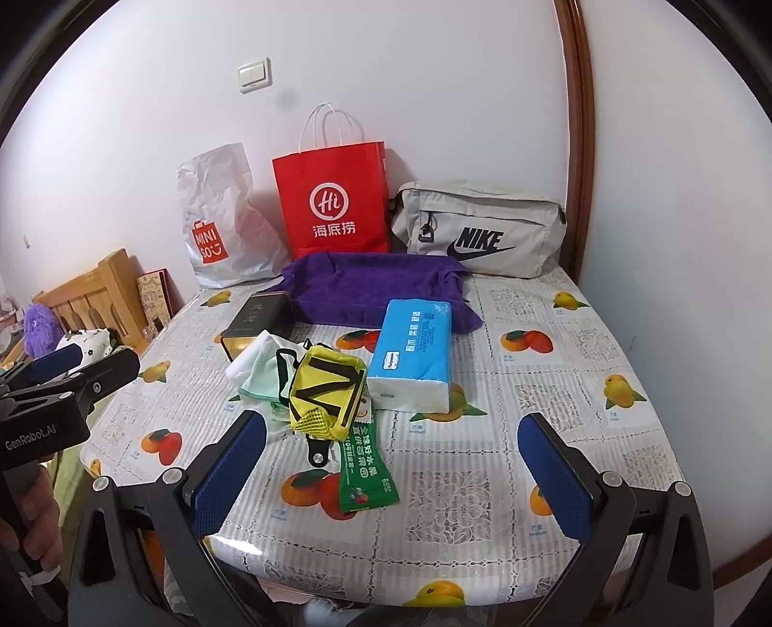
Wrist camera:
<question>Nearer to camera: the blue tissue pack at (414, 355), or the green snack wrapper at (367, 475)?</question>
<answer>The green snack wrapper.</answer>
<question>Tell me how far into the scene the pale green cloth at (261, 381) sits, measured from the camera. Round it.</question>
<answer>32cm.</answer>
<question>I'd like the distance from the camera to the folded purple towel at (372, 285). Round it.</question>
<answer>58cm.</answer>
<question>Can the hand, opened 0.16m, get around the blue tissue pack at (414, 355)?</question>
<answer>Yes.</answer>
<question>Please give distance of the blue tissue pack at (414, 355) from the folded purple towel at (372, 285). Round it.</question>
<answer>29cm.</answer>
